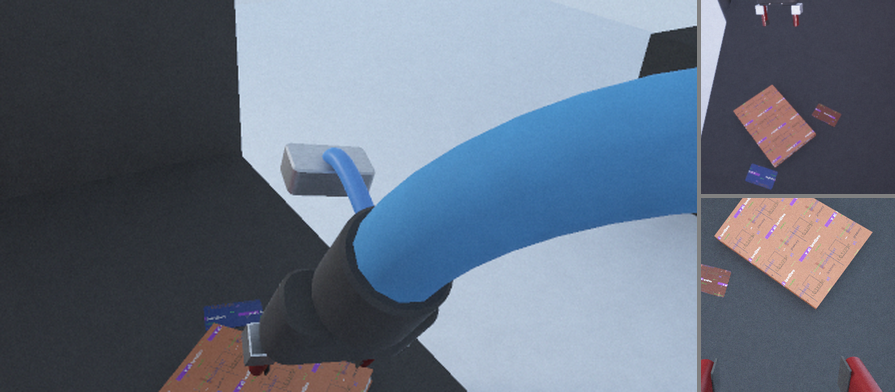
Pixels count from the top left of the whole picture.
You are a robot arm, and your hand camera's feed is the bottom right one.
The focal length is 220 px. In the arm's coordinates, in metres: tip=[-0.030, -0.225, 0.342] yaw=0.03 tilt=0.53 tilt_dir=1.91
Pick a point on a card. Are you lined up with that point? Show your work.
Card: at (708, 279)
Where the gripper would land: (794, 342)
Offset right in the image ~ -0.165 m
Offset up in the image ~ 0.123 m
Image right, in the arm's axes = (cos(yaw), sin(yaw)) = (cos(0.03), sin(0.03)) = (1.000, 0.030)
Image up, in the arm's axes = (-sin(yaw), cos(yaw)) = (-0.030, 1.000)
Move = offset right * image right + offset up * image up = -0.165 * (1.000, 0.030) + 0.123 * (-0.030, 1.000) = (-0.169, 0.118) m
Goal = tip + move = (-0.030, -0.225) + (-0.169, 0.118) = (-0.199, -0.107) m
Length of the move = sqrt((-0.169)**2 + 0.118**2) = 0.206 m
Lined up (within 0.02 m)? 0.206 >= 0.02, so no
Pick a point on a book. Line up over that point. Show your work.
Book: at (794, 242)
Where the gripper would land: (794, 342)
Offset right in the image ~ 0.007 m
Offset up in the image ~ 0.178 m
Image right, in the arm's axes = (cos(yaw), sin(yaw)) = (cos(0.03), sin(0.03)) = (1.000, 0.030)
Image up, in the arm's axes = (-sin(yaw), cos(yaw)) = (-0.030, 1.000)
Move = offset right * image right + offset up * image up = 0.007 * (1.000, 0.030) + 0.178 * (-0.030, 1.000) = (0.002, 0.178) m
Goal = tip + move = (-0.030, -0.225) + (0.002, 0.178) = (-0.028, -0.047) m
Length of the move = sqrt(0.002**2 + 0.178**2) = 0.178 m
Lined up already (within 0.02 m)? 0.178 >= 0.02, so no
